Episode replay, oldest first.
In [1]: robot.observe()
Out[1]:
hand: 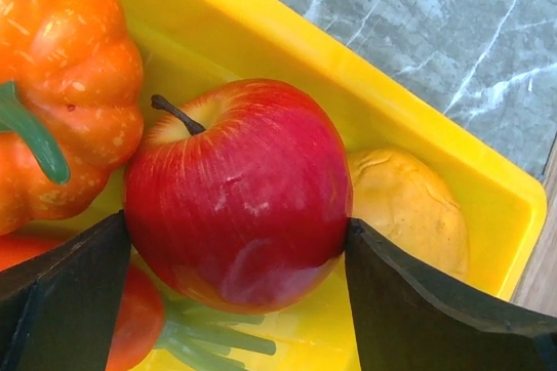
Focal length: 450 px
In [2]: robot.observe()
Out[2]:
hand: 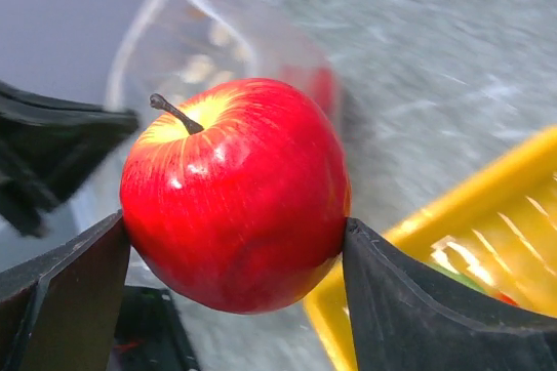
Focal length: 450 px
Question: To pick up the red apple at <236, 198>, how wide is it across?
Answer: Maybe 0.070 m.

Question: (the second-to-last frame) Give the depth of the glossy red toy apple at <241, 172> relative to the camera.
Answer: Around 0.117 m.

